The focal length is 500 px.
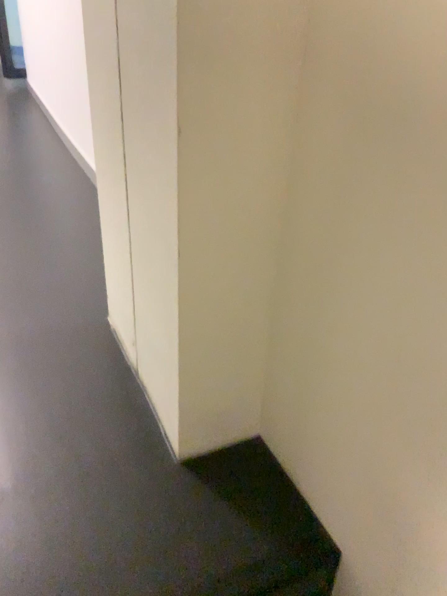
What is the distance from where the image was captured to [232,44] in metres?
0.65

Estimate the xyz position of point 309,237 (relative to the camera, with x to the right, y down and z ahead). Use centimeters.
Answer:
(13, -8, 77)

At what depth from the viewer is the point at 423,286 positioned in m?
0.58

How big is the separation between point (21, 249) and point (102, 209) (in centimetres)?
82

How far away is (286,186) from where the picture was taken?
2.61 feet

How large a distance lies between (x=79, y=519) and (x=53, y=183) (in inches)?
75.8

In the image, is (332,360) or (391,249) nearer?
(391,249)

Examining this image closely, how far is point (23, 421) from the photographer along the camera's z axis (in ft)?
3.56

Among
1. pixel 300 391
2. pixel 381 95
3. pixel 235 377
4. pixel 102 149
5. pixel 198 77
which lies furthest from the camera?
pixel 102 149

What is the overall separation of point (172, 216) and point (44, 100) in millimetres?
3419

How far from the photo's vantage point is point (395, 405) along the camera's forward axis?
66cm

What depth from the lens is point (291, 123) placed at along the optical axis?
2.46ft

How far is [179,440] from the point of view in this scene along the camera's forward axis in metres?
0.97

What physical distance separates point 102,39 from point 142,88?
9.1 inches

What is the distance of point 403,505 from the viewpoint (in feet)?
2.23

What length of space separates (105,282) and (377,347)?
1.02 m

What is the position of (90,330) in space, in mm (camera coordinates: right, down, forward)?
(-369, 109, 1400)

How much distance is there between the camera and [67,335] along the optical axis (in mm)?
1378

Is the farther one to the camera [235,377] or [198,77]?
[235,377]

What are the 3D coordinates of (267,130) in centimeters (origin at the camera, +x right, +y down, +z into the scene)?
(7, -24, 73)

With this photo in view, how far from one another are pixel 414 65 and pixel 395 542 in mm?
626

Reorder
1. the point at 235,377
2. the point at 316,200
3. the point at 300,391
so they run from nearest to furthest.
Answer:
the point at 316,200
the point at 300,391
the point at 235,377

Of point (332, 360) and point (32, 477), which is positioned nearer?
point (332, 360)
